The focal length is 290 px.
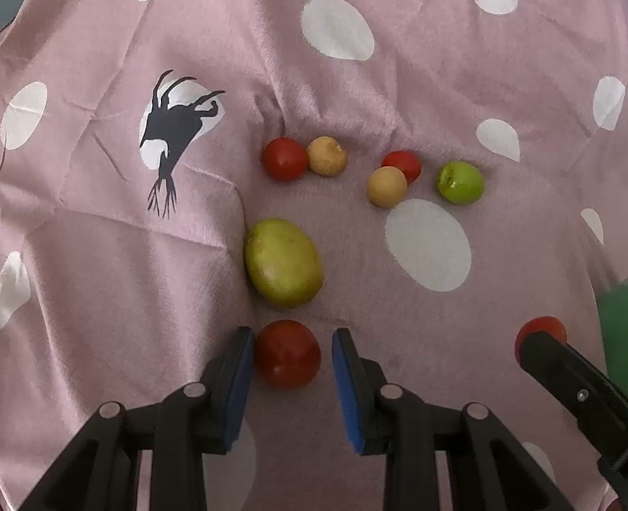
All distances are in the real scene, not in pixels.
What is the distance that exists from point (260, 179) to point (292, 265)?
6.8 centimetres

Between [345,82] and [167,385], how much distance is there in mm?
214

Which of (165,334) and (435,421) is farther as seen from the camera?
(165,334)

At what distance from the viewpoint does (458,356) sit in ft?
0.480

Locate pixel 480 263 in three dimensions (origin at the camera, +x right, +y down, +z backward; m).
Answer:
(0.117, 0.005, -0.180)

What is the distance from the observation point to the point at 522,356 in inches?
3.72

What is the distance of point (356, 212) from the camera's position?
17.8 cm

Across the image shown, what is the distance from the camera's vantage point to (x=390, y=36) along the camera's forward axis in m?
0.193

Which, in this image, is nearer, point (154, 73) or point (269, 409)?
point (269, 409)

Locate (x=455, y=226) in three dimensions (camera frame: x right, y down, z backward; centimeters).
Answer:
(10.2, -2.2, -19.1)

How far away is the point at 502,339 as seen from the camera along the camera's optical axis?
156 mm

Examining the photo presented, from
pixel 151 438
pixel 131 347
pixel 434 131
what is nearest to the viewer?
pixel 151 438

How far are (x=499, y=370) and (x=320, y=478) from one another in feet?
0.412

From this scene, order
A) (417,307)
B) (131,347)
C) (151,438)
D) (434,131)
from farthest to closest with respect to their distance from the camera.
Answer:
(434,131) → (417,307) → (131,347) → (151,438)

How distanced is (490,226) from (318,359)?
0.174 metres

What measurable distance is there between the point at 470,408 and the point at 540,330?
2.40 inches

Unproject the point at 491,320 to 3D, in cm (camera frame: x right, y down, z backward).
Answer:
(11.8, 4.1, -16.1)

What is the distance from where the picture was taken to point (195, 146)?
13.4 centimetres

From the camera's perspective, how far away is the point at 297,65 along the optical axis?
0.525ft

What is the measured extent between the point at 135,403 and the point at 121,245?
0.087m

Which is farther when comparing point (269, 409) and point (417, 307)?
point (417, 307)

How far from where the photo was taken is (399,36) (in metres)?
0.192

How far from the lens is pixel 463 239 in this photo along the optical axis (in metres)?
0.187
